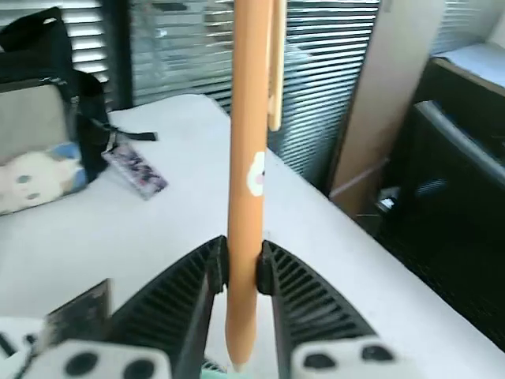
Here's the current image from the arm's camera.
Is a small leftward camera yaw a good way to centre the black bag located at <55, 87>?
yes
Someone directly in front of the camera, looking back at it, wants to face the black bag located at <55, 87>. Should they turn right or left?
right
